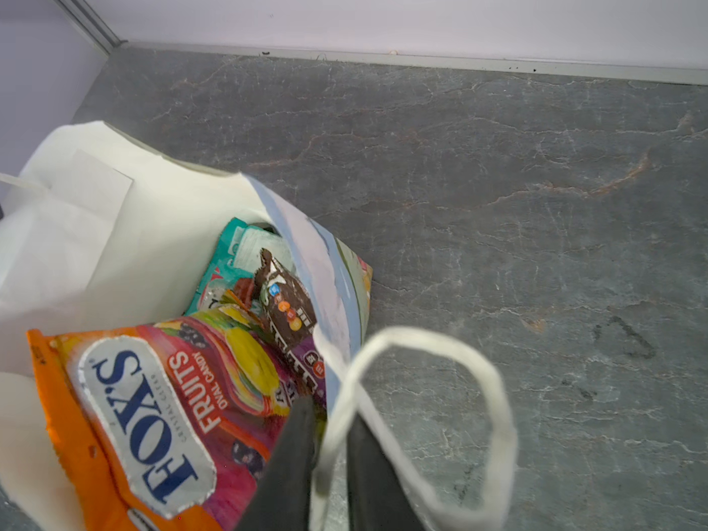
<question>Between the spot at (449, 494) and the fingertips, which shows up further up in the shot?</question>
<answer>the fingertips</answer>
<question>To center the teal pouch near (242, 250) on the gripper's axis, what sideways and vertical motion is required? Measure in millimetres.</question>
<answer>66 mm left and 47 mm down</answer>
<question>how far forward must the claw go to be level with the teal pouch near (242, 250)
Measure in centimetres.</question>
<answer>16.5 cm</answer>
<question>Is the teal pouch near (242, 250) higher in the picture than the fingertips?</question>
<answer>yes</answer>
